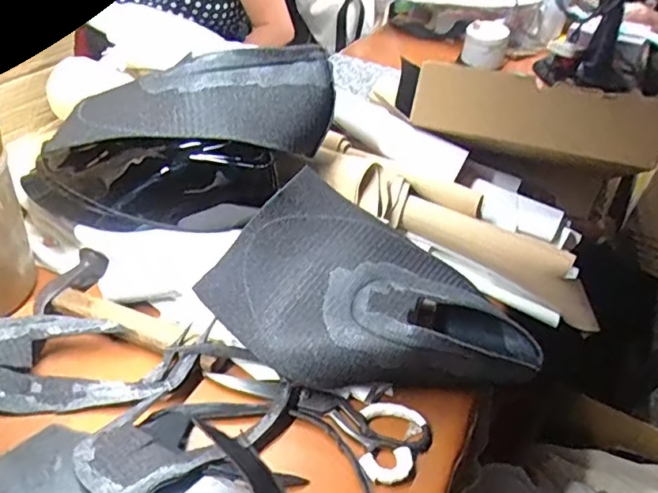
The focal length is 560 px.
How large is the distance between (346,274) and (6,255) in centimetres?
30.3

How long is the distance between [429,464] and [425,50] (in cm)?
96.8

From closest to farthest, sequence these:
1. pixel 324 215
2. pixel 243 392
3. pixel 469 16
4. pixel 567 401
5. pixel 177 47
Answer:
pixel 243 392 → pixel 324 215 → pixel 177 47 → pixel 567 401 → pixel 469 16

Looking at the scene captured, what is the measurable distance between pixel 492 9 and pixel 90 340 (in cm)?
91.0

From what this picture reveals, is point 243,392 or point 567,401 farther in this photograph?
point 567,401

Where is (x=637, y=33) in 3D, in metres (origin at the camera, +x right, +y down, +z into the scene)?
(0.588, -0.406, 1.063)

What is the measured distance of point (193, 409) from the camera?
0.46m

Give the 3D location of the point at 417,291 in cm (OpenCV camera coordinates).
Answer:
(7.6, 3.8, 47.7)

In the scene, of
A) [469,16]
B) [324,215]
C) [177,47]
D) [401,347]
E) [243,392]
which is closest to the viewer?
[401,347]

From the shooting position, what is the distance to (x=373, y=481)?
425mm

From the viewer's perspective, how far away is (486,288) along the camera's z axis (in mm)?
602

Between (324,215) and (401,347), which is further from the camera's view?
(324,215)

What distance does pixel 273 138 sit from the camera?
1.651 ft

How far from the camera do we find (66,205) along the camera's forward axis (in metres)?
0.52

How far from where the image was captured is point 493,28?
102.6cm

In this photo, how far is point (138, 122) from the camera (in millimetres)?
493

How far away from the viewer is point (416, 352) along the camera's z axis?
1.419 feet

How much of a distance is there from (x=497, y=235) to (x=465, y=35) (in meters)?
0.70

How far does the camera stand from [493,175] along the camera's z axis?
2.204ft

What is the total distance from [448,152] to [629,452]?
55.8 cm

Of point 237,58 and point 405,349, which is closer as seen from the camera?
point 405,349

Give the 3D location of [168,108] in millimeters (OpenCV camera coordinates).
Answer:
(-142, -122, 493)

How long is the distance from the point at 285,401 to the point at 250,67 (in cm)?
29.4
